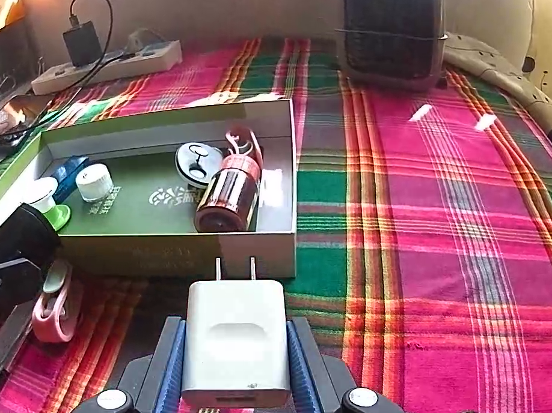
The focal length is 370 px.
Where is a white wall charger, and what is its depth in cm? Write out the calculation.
Pixel: (236, 343)
Endpoints: (186, 334), (286, 334)
Size in the image = 286 - 186 = 100 px
Real size ≈ 3.1 cm
Depth = focal length × real size / size in the image = 370 × 3.1 / 100 = 11.5 cm
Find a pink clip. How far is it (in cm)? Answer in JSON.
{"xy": [53, 307], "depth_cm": 18.9}
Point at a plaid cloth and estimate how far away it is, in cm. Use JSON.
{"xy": [475, 253], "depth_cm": 19.0}
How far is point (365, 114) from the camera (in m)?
0.32
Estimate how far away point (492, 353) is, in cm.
14.5
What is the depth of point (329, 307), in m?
0.18
